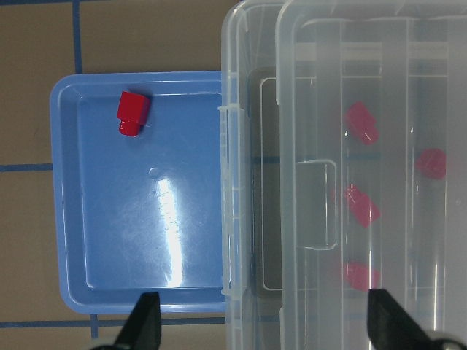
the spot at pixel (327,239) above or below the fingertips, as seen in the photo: Above.
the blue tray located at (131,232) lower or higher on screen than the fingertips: Higher.
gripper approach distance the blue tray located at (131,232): 0.332 metres.
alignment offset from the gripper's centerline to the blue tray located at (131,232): 0.168 metres left; 0.064 metres down.
